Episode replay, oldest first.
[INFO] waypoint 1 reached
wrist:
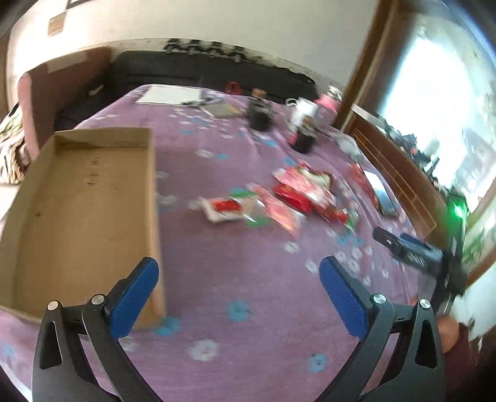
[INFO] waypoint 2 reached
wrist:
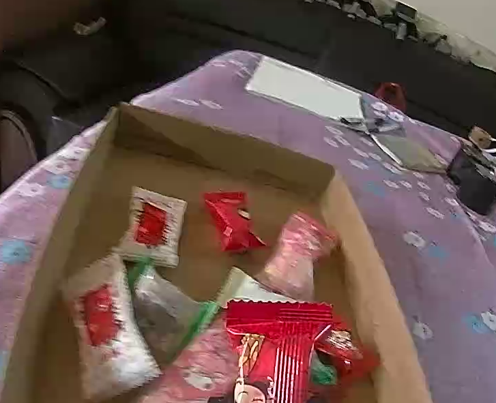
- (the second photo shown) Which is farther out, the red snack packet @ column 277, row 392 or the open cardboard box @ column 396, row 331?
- The open cardboard box
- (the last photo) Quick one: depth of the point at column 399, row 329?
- 9.3 in
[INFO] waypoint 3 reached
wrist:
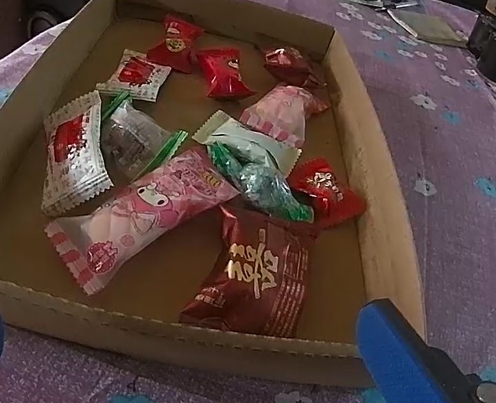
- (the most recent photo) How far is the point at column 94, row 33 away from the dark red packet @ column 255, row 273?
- 9.2 in
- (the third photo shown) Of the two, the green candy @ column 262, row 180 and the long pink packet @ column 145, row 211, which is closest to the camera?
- The long pink packet
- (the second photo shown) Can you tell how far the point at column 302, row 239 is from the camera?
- 11.7 in
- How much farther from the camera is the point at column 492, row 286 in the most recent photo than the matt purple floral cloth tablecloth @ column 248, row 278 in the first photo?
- 1.4 in
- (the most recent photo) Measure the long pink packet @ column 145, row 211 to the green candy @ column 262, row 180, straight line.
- 2.5 in
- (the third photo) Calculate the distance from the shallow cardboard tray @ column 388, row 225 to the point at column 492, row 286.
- 3.9 in
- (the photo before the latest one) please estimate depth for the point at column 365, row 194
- 17.6 in
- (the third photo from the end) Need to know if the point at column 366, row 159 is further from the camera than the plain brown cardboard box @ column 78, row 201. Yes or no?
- Yes
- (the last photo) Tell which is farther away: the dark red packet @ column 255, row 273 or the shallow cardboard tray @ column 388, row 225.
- The shallow cardboard tray
